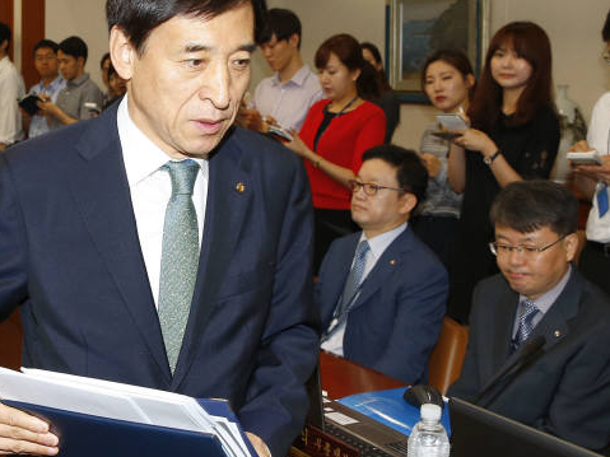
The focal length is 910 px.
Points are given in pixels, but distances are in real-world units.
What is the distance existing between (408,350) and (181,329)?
1588 millimetres

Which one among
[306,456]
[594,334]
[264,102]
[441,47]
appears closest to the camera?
[306,456]

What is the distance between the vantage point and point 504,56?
126 inches

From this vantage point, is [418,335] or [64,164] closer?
[64,164]

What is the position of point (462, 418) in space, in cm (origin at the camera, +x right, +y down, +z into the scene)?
(22, 26, 125)

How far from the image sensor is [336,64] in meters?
4.01

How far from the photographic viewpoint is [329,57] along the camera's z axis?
401cm

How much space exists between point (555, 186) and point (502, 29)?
38.0 inches

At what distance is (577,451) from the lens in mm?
1063

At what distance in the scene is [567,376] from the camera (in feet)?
6.95

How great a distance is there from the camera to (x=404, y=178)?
10.3 ft

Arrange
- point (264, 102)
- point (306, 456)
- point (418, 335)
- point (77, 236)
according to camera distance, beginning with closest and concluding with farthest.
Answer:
point (77, 236), point (306, 456), point (418, 335), point (264, 102)

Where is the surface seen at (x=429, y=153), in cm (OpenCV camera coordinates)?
(58, -35, 426)

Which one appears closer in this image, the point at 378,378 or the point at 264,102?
the point at 378,378

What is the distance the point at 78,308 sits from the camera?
1.16m

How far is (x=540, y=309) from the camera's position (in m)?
2.37

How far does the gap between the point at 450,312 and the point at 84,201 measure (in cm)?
258

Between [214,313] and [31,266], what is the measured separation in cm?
25

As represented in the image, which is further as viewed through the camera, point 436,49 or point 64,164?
point 436,49

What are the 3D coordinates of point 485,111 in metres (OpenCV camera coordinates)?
(0.66, -0.43, 3.32)

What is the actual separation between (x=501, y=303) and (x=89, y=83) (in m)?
4.87

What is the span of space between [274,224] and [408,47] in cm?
576

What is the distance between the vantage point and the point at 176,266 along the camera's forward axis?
1229mm
